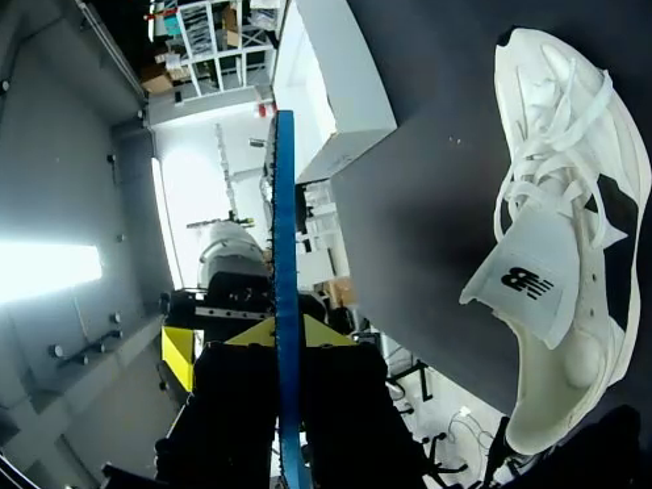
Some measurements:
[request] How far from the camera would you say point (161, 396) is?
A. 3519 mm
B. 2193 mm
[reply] A. 3519 mm
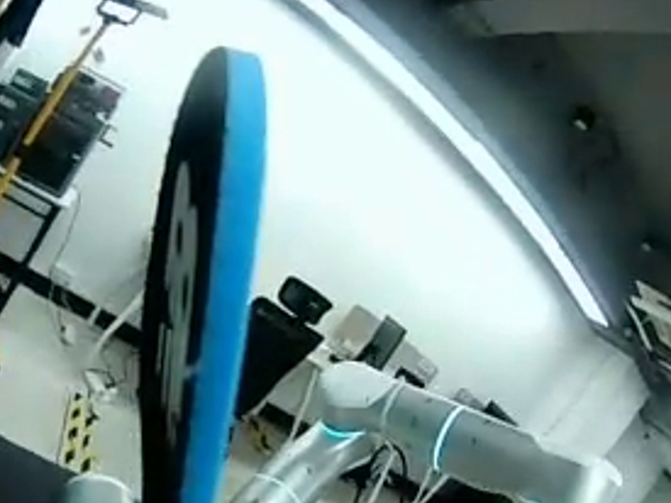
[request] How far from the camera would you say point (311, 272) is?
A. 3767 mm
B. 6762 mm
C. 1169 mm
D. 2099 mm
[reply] A. 3767 mm
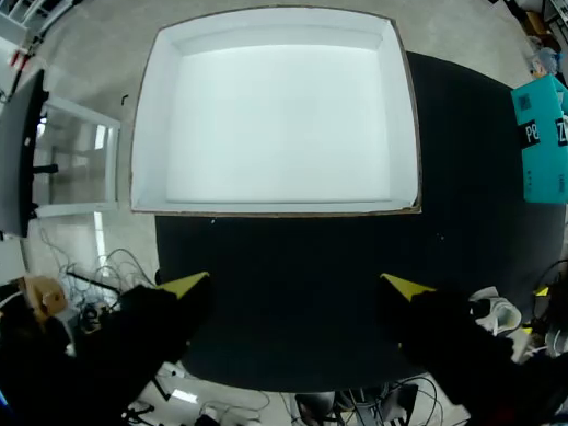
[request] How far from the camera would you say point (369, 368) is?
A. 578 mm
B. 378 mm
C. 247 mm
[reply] B. 378 mm
